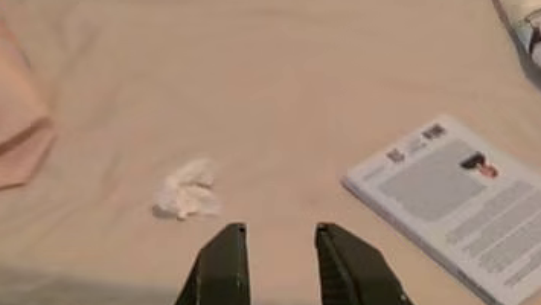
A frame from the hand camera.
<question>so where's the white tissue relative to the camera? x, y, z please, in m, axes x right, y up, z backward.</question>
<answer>(-0.036, -0.024, -0.576)</answer>
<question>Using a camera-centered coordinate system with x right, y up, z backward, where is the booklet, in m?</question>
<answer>(0.236, -0.044, -0.554)</answer>
